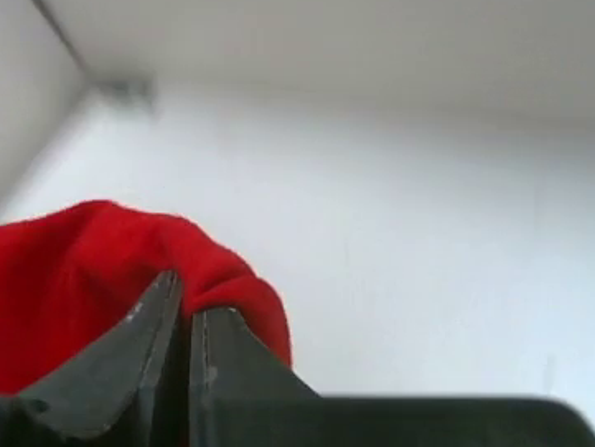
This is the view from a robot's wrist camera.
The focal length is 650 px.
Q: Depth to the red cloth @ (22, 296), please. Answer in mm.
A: 175 millimetres
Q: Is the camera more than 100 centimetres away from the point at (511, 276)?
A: No
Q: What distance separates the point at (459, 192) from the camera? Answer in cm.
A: 68.6 centimetres
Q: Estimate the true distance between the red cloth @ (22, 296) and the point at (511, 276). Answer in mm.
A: 516 millimetres
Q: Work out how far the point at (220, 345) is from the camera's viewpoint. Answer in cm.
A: 9.9 centimetres
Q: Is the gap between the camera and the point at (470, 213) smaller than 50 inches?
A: Yes
